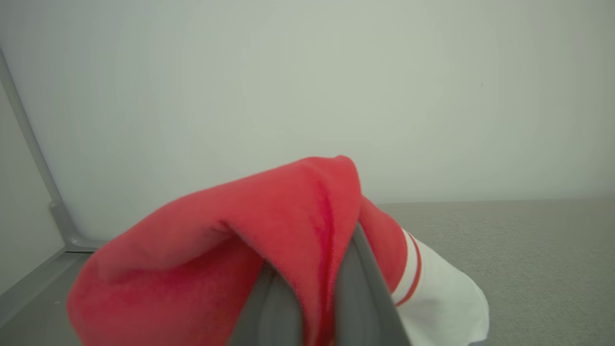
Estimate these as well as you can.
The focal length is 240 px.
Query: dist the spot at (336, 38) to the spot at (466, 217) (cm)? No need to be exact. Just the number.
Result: 50
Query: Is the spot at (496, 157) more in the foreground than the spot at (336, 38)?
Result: no
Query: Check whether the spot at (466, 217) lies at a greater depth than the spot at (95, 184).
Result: no
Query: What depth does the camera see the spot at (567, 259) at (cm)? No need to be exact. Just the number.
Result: 35
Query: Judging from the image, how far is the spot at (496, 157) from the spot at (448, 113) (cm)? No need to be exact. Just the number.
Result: 20
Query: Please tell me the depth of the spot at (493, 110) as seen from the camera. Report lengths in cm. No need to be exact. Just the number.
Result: 61
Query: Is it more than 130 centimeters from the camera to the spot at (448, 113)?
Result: no
